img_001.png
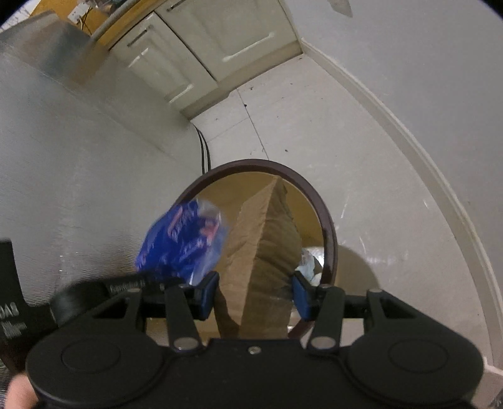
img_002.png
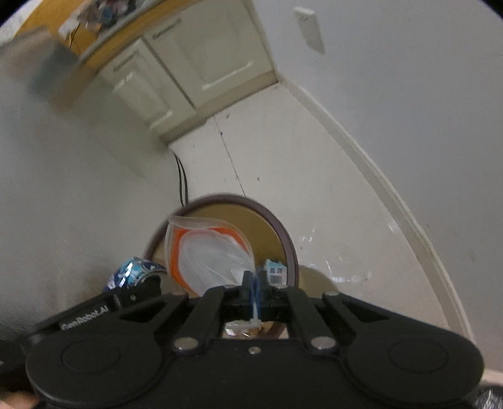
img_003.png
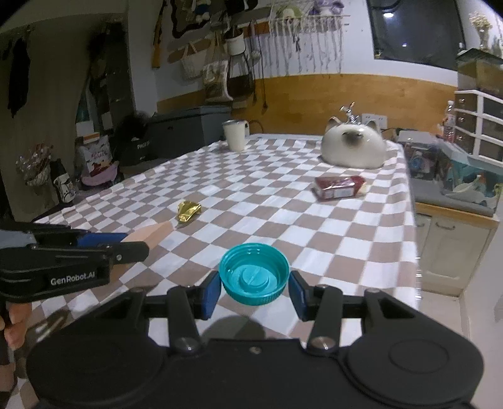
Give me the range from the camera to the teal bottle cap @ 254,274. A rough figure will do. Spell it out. Six inches
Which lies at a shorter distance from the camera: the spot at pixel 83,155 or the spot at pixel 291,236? The spot at pixel 291,236
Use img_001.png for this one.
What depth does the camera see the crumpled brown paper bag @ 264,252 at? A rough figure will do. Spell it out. Four inches
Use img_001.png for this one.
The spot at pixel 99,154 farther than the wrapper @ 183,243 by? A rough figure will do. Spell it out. Five inches
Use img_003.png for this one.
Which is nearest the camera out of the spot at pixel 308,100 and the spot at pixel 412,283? The spot at pixel 412,283
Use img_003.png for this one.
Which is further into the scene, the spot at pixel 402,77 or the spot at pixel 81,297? The spot at pixel 402,77
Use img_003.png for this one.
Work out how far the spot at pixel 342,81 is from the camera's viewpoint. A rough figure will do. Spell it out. Fifty inches
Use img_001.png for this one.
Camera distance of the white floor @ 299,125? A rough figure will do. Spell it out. Twenty-five inches
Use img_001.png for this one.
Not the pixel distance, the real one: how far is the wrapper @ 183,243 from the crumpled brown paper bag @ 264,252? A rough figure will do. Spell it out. Six inches
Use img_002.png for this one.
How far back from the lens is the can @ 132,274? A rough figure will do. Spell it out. Eight inches
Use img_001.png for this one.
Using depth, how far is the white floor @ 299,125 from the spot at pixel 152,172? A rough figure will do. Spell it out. Sixteen inches
